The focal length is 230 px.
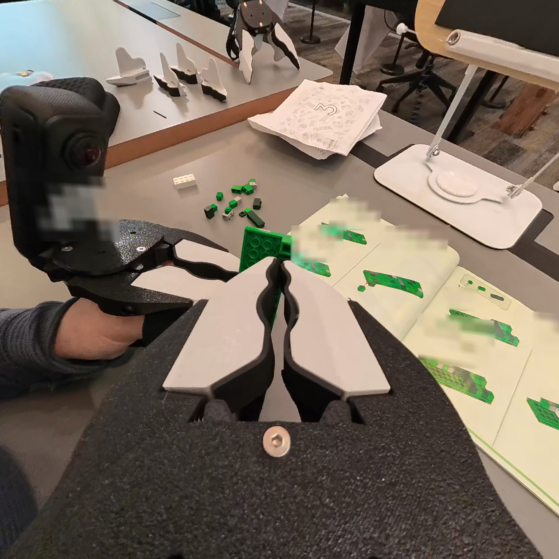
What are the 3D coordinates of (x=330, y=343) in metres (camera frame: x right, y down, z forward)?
(0.017, 0.021, 0.076)

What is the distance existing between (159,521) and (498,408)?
29.4 cm

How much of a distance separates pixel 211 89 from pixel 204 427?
60.7cm

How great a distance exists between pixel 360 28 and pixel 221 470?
2.629 metres

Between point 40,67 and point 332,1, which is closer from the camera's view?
point 40,67

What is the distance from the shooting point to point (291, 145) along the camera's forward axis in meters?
0.450

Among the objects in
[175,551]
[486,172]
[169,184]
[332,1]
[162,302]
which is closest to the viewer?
[175,551]

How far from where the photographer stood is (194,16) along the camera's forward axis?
2.701 ft

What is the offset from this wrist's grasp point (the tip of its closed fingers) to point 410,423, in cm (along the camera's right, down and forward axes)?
(3.1, 4.4, -8.7)

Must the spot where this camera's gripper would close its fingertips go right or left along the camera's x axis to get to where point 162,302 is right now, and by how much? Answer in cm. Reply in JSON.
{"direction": "left", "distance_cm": 7.0}

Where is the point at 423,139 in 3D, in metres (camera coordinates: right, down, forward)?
(0.287, -0.279, 0.468)

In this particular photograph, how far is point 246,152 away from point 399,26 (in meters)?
1.349

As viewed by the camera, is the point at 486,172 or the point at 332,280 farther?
the point at 486,172

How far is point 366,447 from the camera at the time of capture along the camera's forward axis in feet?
0.159

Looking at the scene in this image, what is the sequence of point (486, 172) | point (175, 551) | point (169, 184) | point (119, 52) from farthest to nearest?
point (119, 52)
point (486, 172)
point (169, 184)
point (175, 551)

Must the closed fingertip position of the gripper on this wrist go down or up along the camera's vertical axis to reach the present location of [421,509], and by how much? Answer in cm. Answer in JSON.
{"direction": "down", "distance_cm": 5.0}

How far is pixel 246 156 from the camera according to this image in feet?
1.398

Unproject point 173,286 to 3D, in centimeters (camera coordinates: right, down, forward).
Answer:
(-6.8, 0.5, 15.0)

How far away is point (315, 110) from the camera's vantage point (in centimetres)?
42.1

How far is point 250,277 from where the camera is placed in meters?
0.108

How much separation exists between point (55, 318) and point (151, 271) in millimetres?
91

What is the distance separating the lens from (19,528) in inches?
6.46

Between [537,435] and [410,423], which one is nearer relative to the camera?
[410,423]

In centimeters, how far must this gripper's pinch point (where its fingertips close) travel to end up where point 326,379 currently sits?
8.7

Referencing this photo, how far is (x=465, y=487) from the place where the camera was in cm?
4.6

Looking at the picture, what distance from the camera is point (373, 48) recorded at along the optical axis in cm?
200.2

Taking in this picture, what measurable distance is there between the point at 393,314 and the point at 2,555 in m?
0.339
